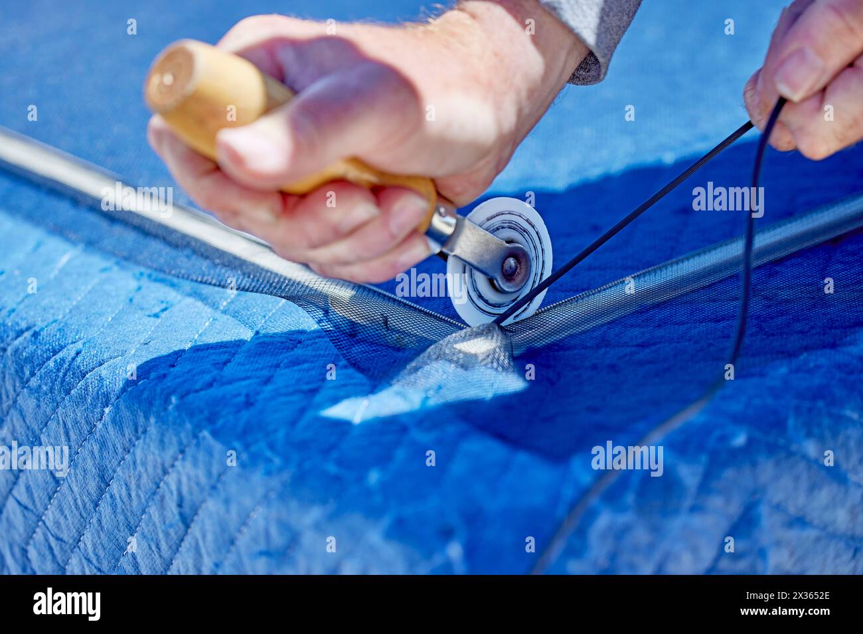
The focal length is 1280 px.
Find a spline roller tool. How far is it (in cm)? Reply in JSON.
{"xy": [462, 239], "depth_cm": 44.3}
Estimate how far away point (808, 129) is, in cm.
44.9
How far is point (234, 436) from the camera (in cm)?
41.2
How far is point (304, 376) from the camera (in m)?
0.448
